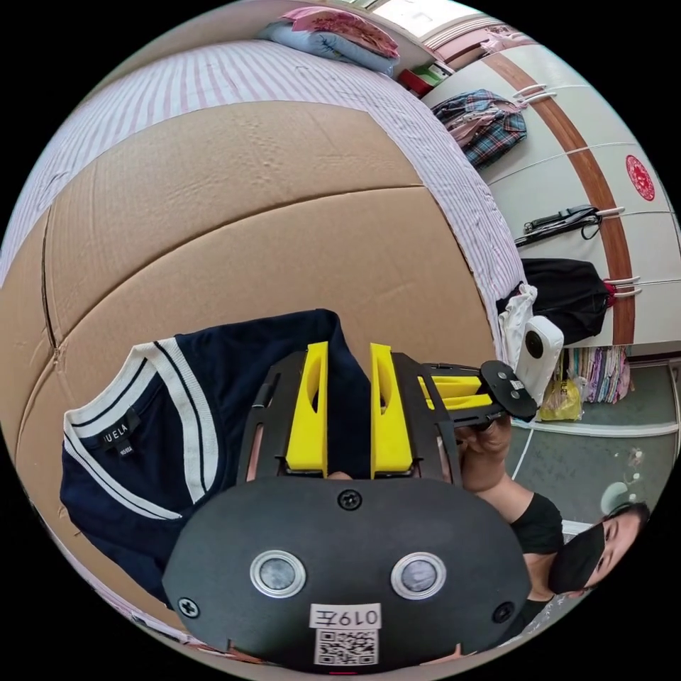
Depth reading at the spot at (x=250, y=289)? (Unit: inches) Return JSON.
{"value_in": 8}

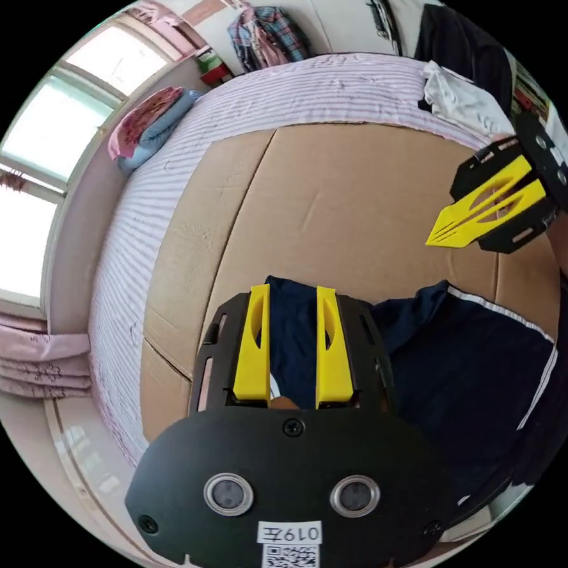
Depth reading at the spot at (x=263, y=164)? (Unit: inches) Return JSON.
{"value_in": 16}

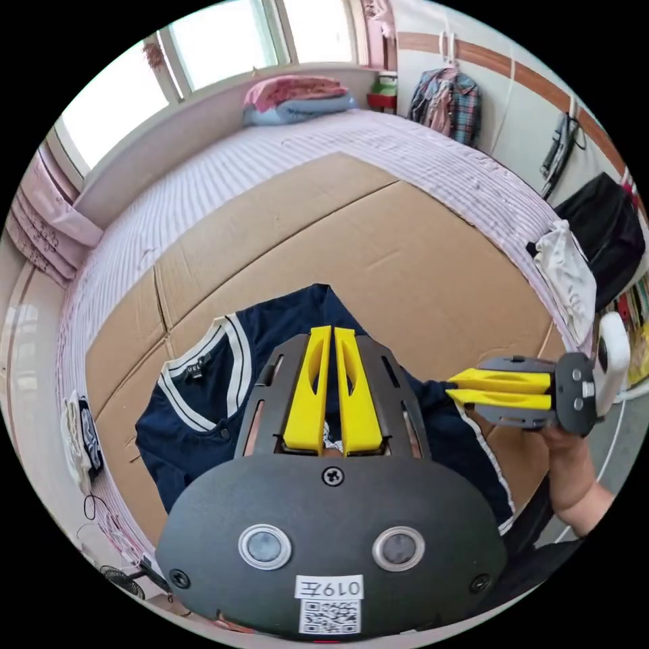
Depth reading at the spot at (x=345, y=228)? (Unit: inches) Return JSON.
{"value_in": 16}

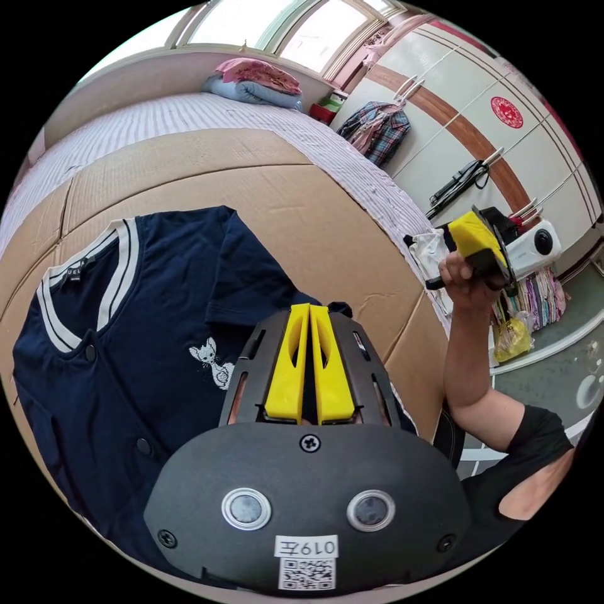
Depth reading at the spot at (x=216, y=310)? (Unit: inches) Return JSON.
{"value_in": 8}

